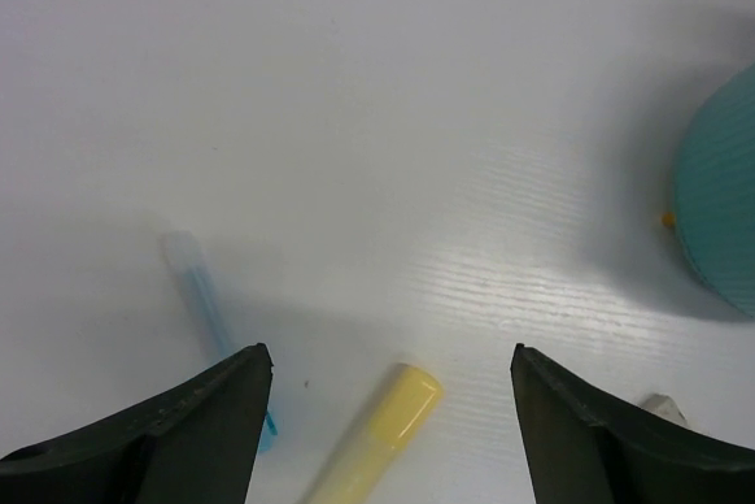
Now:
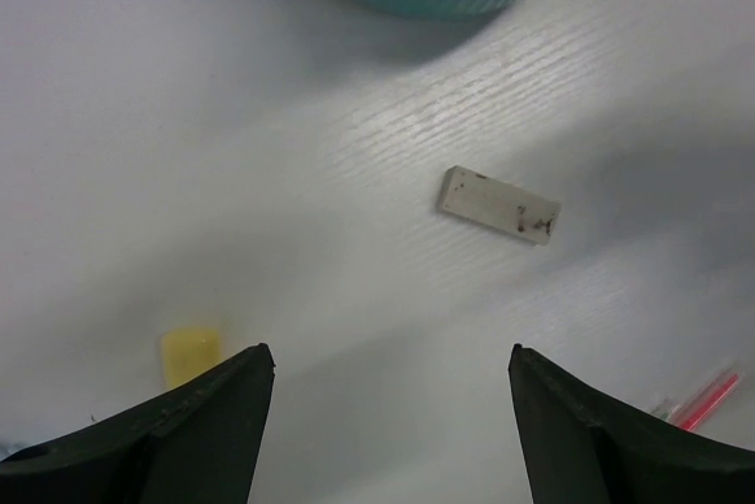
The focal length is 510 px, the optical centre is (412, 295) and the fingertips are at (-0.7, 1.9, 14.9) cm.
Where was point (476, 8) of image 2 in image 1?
[746, 309]
